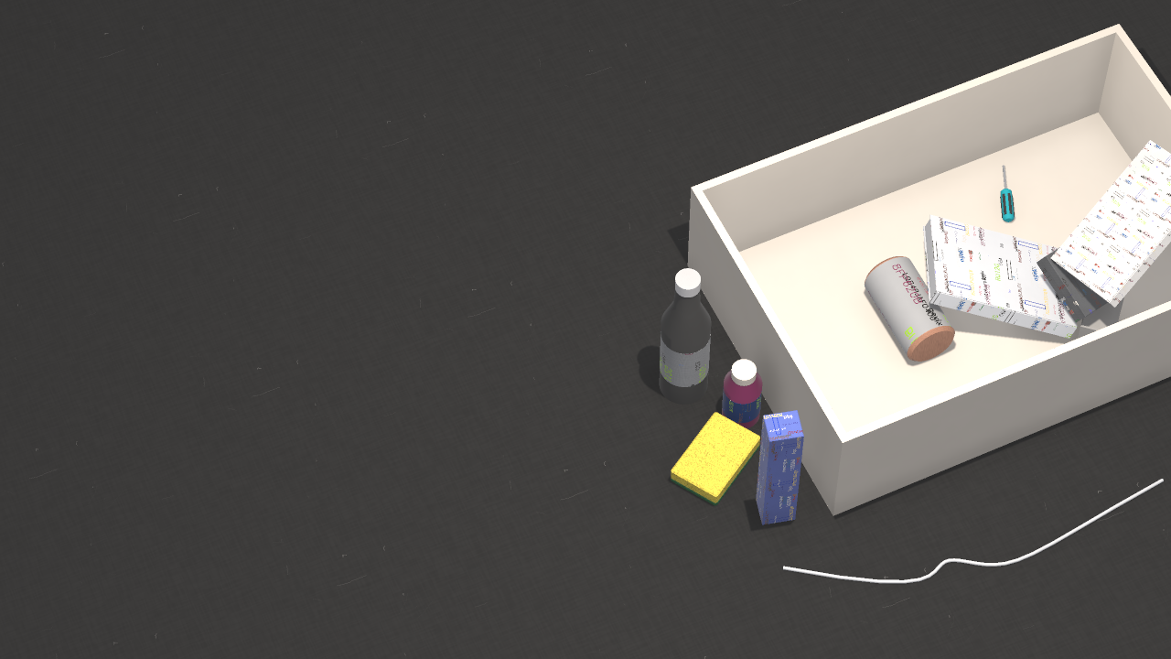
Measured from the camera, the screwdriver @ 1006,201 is 398 centimetres away.
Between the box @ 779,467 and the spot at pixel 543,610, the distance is 33 centimetres.
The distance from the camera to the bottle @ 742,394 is 376 centimetres.
